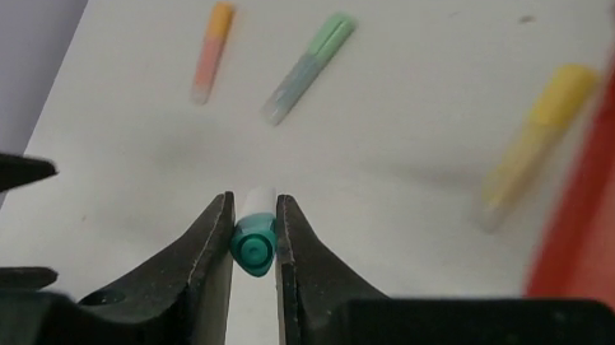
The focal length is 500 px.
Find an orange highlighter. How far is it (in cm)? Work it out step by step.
Pixel: (222, 13)
Endpoints: (196, 103), (225, 3)
Apparent size = √((225 − 196)² + (103 − 3)²) = 104 px
Actual size ≈ 11.6 cm
Distance = focal length × actual size / apparent size = 500 × 11.6 / 104 = 55.8 cm
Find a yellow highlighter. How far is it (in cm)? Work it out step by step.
Pixel: (571, 87)
Endpoints: (479, 222), (584, 66)
Apparent size = √((584 − 479)² + (222 − 66)²) = 188 px
Actual size ≈ 11.5 cm
Distance = focal length × actual size / apparent size = 500 × 11.5 / 188 = 30.6 cm
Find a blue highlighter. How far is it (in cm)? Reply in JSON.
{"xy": [254, 245], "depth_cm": 12.2}
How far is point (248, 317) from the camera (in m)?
0.415
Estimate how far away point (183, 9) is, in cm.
63.2
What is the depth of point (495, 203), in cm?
31.3
